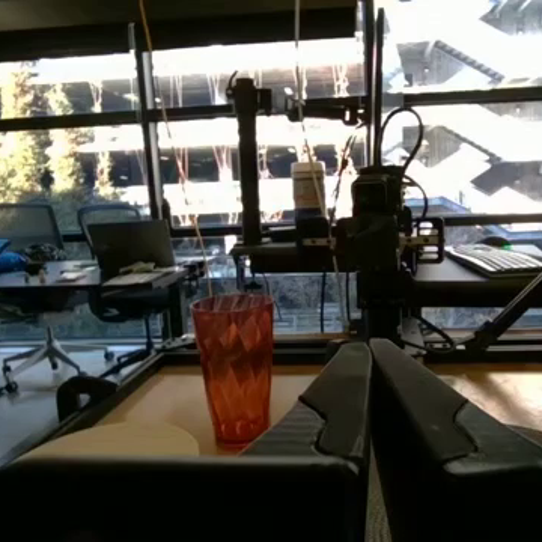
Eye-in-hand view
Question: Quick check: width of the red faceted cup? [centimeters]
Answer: 7

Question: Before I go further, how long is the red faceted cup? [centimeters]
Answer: 16

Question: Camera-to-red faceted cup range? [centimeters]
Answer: 50

